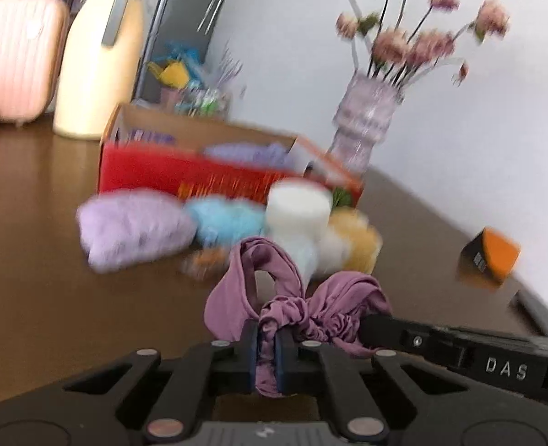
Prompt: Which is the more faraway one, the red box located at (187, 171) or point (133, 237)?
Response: the red box located at (187, 171)

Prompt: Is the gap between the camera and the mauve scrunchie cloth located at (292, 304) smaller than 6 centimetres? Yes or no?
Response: no

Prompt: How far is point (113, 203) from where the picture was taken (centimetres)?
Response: around 26.2 centimetres

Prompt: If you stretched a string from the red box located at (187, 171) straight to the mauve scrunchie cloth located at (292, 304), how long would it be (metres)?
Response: around 0.244 metres

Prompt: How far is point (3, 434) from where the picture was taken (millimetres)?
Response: around 40 millimetres

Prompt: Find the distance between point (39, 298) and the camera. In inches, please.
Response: around 7.9 inches

